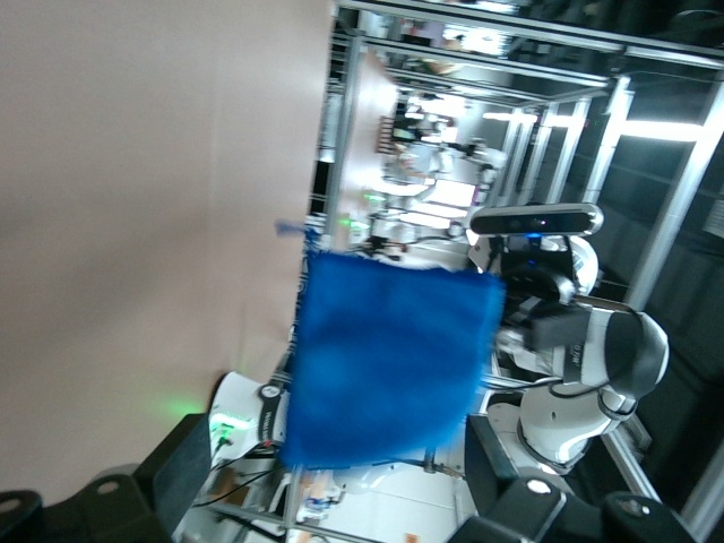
Q1. Who is nearer to the camera, the spot at pixel (348, 382) or the spot at pixel (162, 338)?
A1. spot at pixel (348, 382)

Q2. I want to know how far the spot at pixel (348, 382) is from the towel at (385, 358). Report lengths in m. Just the number.
A2. 0.013

Q3. how far apart the spot at pixel (343, 144) and the spot at pixel (562, 224)
Report lengths in m. Just the number.
A3. 1.772

Q4. The spot at pixel (343, 144) vs the towel at (385, 358): how much deeper into the scene is the first? Report lengths in m. Just the number.
A4. 1.853

Q5. camera to the spot at pixel (562, 224) distance pls
Report lengths in m. Just the number.
A5. 0.327

Q6. Depth of the spot at pixel (155, 313) from the viewer? Report lengths in m. Just the number.
A6. 0.647

Q7. I'm checking: the spot at pixel (347, 330) further than 0.1 m from the camera? Answer yes or no.
A7. Yes

